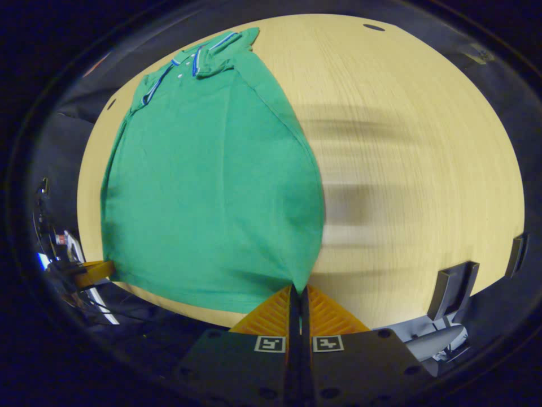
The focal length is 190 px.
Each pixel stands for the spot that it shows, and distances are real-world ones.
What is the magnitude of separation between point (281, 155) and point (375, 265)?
14.4cm

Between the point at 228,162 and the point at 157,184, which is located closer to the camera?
the point at 228,162

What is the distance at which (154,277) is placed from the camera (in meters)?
0.20

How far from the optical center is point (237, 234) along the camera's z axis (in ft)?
0.55

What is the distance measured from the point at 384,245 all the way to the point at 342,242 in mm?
39

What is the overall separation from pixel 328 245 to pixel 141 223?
0.24 meters

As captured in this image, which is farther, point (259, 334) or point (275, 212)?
point (275, 212)

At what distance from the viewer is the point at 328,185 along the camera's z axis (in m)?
0.15

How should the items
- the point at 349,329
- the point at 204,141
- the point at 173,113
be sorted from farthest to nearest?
the point at 173,113, the point at 204,141, the point at 349,329

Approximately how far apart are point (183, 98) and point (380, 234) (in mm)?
326

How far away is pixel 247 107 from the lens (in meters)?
0.18

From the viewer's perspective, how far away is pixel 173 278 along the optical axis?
18.8 cm

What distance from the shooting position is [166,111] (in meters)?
0.22

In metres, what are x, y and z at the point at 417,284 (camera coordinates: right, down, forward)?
(0.143, 0.093, 0.120)

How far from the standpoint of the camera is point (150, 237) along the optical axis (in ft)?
0.65

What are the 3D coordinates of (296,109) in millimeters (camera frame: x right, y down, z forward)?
(22, -111, 165)

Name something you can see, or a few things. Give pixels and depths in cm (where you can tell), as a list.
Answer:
- table [415,169]: 12.9 cm
- shirt [206,186]: 18.0 cm
- grey bracket [451,288]

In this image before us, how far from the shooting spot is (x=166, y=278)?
0.19m
